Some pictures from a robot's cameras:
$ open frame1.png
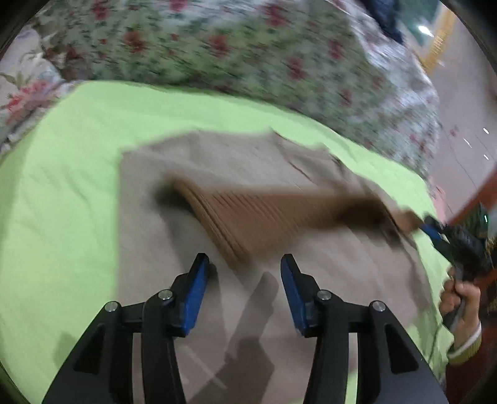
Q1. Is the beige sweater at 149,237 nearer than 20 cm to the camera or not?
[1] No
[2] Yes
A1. 2

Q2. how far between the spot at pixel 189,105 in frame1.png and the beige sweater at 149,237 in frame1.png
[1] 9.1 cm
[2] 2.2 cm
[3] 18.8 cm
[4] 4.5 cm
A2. 3

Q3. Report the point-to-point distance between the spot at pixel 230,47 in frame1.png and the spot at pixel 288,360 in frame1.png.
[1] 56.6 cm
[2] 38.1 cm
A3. 2

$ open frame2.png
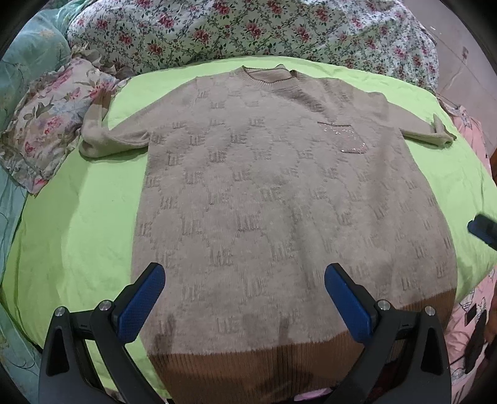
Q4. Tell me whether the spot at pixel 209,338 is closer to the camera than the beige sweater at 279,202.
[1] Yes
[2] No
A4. 1

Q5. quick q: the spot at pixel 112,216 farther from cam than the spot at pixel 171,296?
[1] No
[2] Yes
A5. 2

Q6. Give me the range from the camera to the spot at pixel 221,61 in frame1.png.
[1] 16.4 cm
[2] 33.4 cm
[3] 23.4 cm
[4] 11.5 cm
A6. 3

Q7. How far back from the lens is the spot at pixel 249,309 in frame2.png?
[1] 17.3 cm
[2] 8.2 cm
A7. 1

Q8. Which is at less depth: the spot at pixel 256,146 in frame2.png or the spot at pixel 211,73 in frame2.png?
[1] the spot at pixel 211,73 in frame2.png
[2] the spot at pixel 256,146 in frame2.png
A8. 2

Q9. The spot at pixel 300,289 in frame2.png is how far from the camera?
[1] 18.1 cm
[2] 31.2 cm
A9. 1

